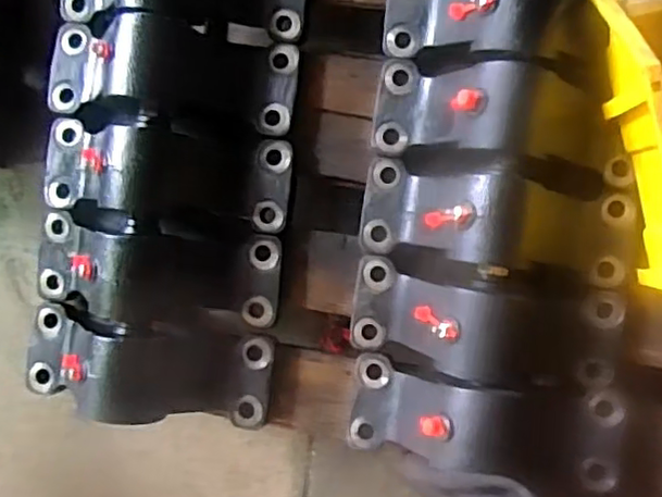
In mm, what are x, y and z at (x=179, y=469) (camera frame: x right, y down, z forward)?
(-175, 259, 814)

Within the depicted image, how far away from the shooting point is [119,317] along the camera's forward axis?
1.889ft

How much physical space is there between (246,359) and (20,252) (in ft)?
1.23

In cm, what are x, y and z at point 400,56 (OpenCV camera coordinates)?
(5.9, -16.2, 57.2)

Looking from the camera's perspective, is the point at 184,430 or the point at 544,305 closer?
the point at 544,305

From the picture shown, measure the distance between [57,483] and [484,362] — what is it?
593 mm

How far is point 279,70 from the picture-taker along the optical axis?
59.6 centimetres

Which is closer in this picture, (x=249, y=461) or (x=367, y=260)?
(x=367, y=260)

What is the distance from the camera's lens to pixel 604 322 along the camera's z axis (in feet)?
1.77

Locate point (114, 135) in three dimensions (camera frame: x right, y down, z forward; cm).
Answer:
(-17.2, -9.0, 56.4)

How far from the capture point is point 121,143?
1.846 feet

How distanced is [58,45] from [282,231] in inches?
10.36

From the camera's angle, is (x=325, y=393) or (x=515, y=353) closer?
(x=325, y=393)

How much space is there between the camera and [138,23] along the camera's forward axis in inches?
22.24

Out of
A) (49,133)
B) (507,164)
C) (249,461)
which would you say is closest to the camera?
(507,164)

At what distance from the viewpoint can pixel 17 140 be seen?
2.832ft

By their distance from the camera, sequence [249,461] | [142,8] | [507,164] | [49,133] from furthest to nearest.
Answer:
[249,461]
[49,133]
[142,8]
[507,164]

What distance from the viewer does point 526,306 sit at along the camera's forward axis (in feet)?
2.24

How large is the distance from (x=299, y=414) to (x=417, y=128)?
27.2 cm

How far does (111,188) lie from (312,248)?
17.2 centimetres

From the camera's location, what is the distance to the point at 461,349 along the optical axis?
51.0 centimetres

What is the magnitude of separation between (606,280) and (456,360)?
0.14 m

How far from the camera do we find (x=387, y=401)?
56.5cm
